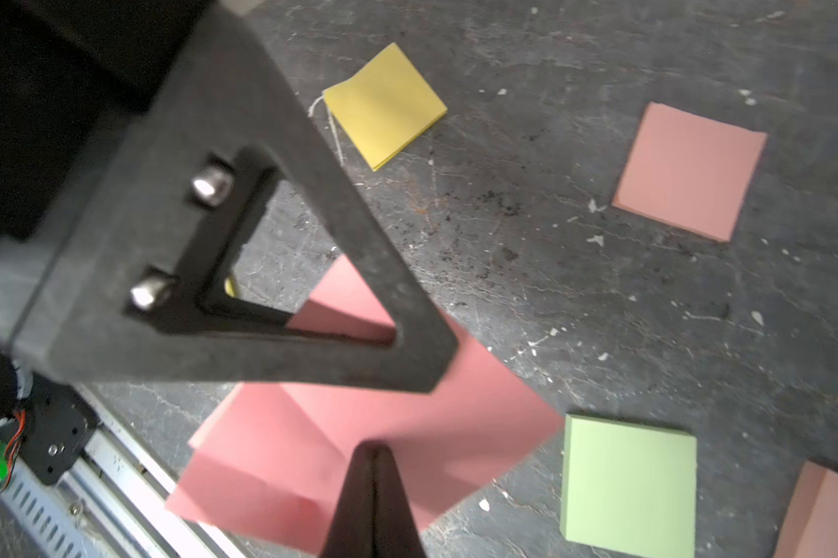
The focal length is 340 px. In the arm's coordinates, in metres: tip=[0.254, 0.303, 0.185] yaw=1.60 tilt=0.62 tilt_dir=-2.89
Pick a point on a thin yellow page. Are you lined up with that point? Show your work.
Thin yellow page: pixel (384, 104)
Going straight down, the gripper lands at: (415, 372)
Offset right in the picture ≈ -0.023 m
Offset up in the picture ≈ 0.210 m
Picture right, in the arm's axes = (cos(yaw), sin(yaw)) = (cos(1.60), sin(1.60)) = (-0.029, 1.000)
Picture up, in the arm's axes = (-sin(yaw), cos(yaw)) = (-1.000, -0.029)
Move = offset right * picture right + offset up * picture up = -0.023 * (-0.029, 1.000) + 0.210 * (-1.000, -0.029) = (-0.209, -0.029) m
Target = tip + move = (0.254, 0.303) + (-0.209, -0.029) = (0.045, 0.274) m
Length of the move = sqrt((-0.209)^2 + (-0.029)^2) = 0.211 m
Lined up (within 0.02 m)? 0.211 >= 0.02, so no
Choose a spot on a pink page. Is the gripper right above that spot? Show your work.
Pink page: pixel (693, 159)
Going straight down, the gripper lands at: (415, 372)
Offset right in the picture ≈ 0.205 m
Offset up in the picture ≈ 0.148 m
Picture right, in the arm's axes = (cos(yaw), sin(yaw)) = (cos(1.60), sin(1.60)) = (-0.029, 1.000)
Picture up, in the arm's axes = (-sin(yaw), cos(yaw)) = (-1.000, -0.029)
Move = offset right * picture right + offset up * picture up = 0.205 * (-0.029, 1.000) + 0.148 * (-1.000, -0.029) = (-0.154, 0.201) m
Target = tip + move = (0.254, 0.303) + (-0.154, 0.201) = (0.100, 0.504) m
Length of the move = sqrt((-0.154)^2 + 0.201^2) = 0.253 m
Lined up (within 0.02 m)? 0.253 >= 0.02, so no
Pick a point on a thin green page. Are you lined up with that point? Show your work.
Thin green page: pixel (627, 465)
Going straight down, the gripper lands at: (415, 372)
Offset right in the picture ≈ 0.146 m
Offset up in the picture ≈ -0.053 m
Picture right, in the arm's axes = (cos(yaw), sin(yaw)) = (cos(1.60), sin(1.60)) = (-0.029, 1.000)
Picture up, in the arm's axes = (-sin(yaw), cos(yaw)) = (-1.000, -0.029)
Move = offset right * picture right + offset up * picture up = 0.146 * (-0.029, 1.000) + (-0.053) * (-1.000, -0.029) = (0.049, 0.148) m
Target = tip + move = (0.254, 0.303) + (0.049, 0.148) = (0.303, 0.451) m
Length of the move = sqrt(0.049^2 + 0.148^2) = 0.156 m
Lined up (within 0.02 m)? 0.156 >= 0.02, so no
